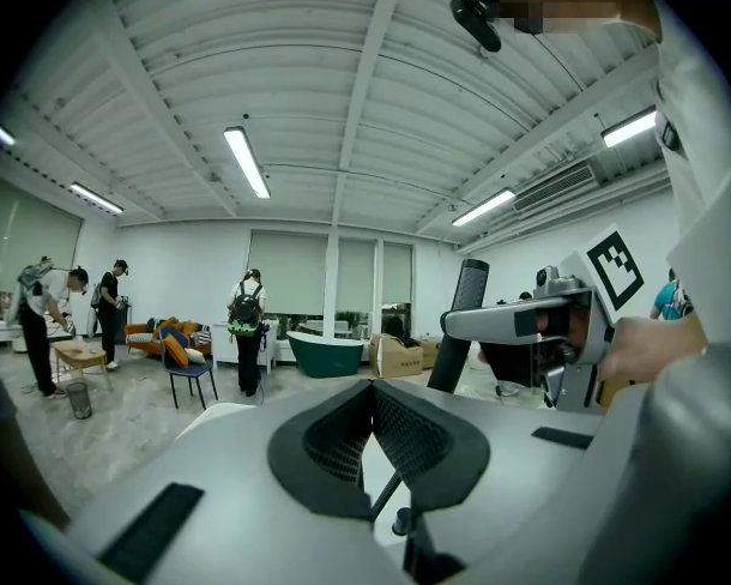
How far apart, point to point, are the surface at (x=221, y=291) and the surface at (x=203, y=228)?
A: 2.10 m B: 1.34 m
B: 1.34 m
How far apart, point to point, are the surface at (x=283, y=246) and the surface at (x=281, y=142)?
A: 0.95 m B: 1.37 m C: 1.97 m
C: 1.97 m
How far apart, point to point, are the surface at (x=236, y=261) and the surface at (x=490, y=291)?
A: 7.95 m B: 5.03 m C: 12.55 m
B: 5.03 m
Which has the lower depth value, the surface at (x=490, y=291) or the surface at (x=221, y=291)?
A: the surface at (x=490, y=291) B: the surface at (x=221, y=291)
B: the surface at (x=221, y=291)
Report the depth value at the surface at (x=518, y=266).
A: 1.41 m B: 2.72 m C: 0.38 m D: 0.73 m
B: 2.72 m
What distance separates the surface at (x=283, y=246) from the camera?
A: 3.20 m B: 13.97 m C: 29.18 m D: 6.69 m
A: 3.20 m
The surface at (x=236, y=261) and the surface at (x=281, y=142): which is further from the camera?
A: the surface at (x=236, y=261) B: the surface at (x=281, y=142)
A: the surface at (x=236, y=261)
